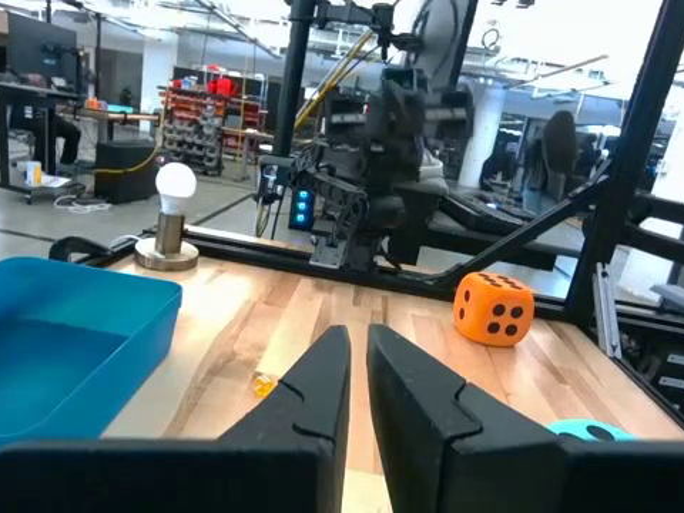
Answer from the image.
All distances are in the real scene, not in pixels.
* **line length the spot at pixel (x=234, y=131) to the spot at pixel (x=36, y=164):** 1.86 meters
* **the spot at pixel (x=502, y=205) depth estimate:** 1.35 meters
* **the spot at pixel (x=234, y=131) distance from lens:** 4.77 meters
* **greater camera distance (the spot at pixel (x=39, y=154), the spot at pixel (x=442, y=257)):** the spot at pixel (x=39, y=154)
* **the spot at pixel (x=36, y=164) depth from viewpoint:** 3.77 meters
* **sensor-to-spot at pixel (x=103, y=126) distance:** 4.33 meters
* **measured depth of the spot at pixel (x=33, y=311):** 0.46 meters
